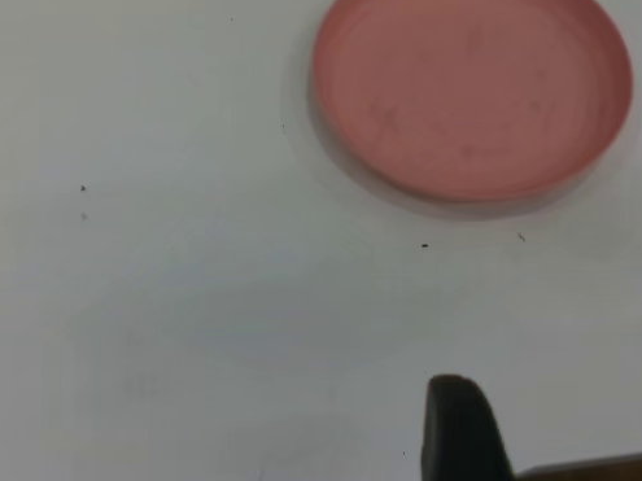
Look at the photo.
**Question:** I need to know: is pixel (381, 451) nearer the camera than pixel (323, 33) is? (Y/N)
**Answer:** Y

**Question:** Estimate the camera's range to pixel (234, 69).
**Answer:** 53.4 cm

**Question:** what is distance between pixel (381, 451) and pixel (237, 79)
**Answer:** 26.0 cm

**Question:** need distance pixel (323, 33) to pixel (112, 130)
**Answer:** 15.2 cm

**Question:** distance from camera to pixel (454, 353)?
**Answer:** 44.5 cm

